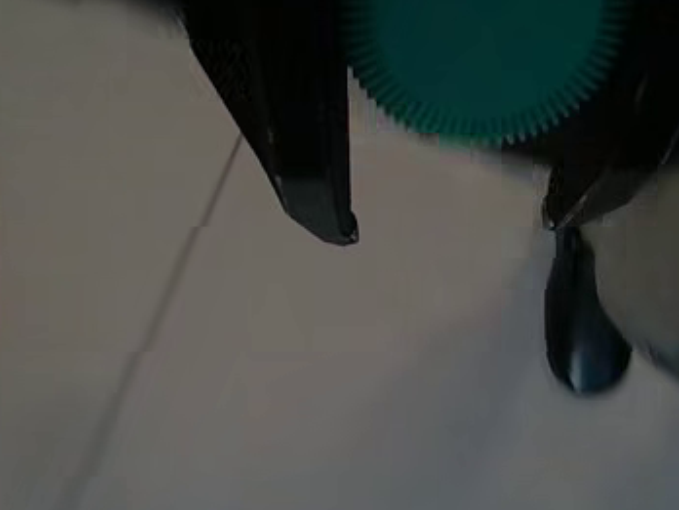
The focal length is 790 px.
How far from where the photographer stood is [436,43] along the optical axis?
0.078 meters

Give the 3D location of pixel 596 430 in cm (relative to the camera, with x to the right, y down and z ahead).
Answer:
(19.8, 13.6, 59.4)

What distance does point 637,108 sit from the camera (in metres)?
0.079

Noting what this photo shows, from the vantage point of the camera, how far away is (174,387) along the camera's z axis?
2.078ft

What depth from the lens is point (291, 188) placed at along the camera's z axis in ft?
0.295

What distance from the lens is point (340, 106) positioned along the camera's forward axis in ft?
0.282

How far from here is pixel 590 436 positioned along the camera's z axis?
0.594 metres

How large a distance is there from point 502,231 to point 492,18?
55.5 centimetres

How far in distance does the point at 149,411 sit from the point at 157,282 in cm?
10.4

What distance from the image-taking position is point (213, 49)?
76 mm

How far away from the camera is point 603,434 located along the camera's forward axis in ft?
1.944

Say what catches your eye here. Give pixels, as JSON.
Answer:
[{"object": "pale floor tiles", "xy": [340, 497]}]

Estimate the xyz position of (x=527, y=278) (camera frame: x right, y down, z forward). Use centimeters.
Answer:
(14.8, 1.9, 61.5)

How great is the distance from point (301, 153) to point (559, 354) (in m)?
0.539
